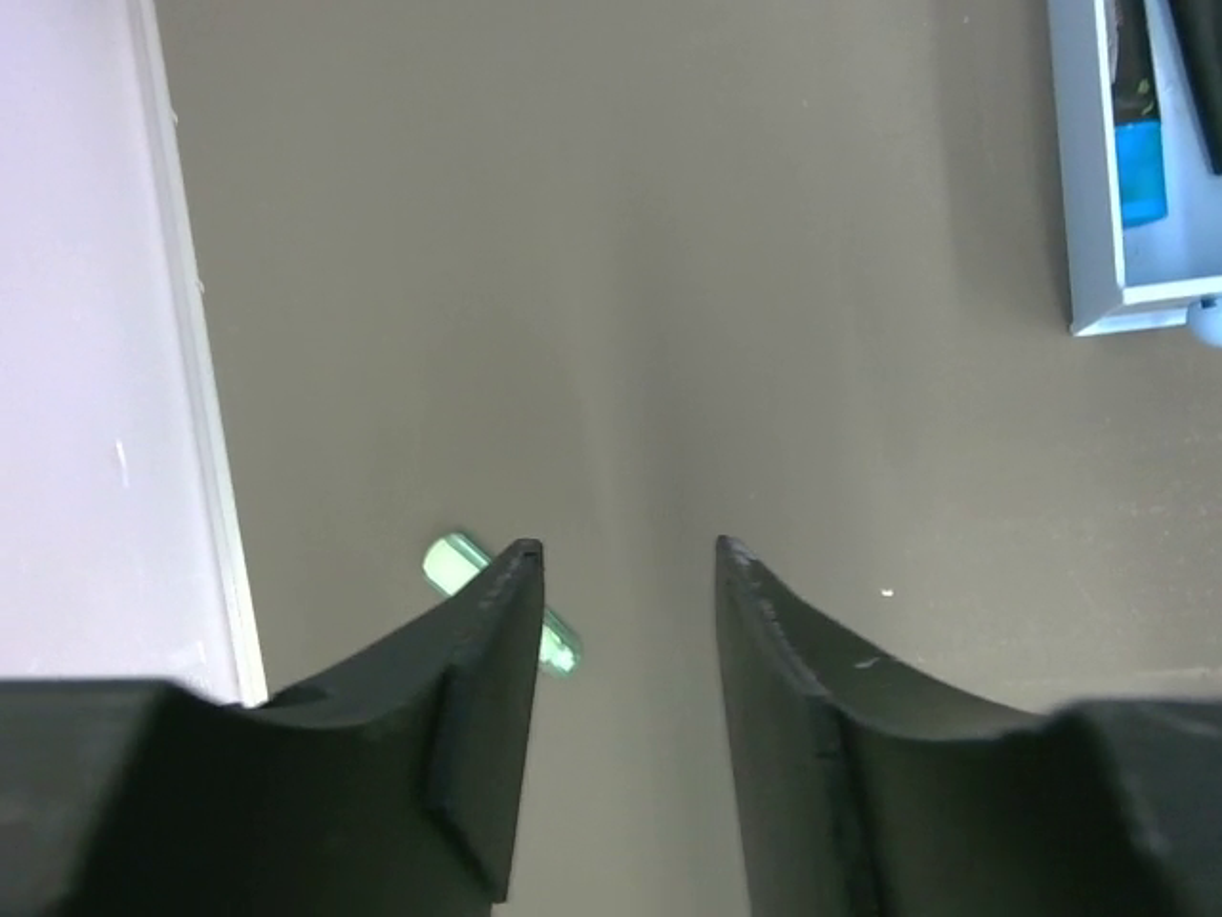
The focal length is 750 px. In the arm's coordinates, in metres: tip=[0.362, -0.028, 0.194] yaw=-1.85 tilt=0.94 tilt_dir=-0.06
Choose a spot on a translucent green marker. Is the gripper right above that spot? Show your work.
Translucent green marker: pixel (455, 558)
Going straight down, the gripper lands at: (751, 518)
Gap right in the picture: about -0.133 m
Gap up in the picture: about -0.019 m
Picture right, in the arm's axes = (cos(yaw), sin(yaw)) = (cos(-1.85), sin(-1.85)) = (-0.276, -0.961)
Picture up, in the arm's axes = (-sin(yaw), cos(yaw)) = (0.961, -0.276)
Move = gap right * picture right + gap up * picture up = -0.133 * (-0.276, -0.961) + (-0.019) * (0.961, -0.276) = (0.018, 0.133) m
Goal = tip + move = (0.362, -0.028) + (0.018, 0.133) = (0.380, 0.105) m
Length of the move = sqrt(0.018^2 + 0.133^2) = 0.134 m
Lined up (within 0.02 m)? 0.134 >= 0.02, so no
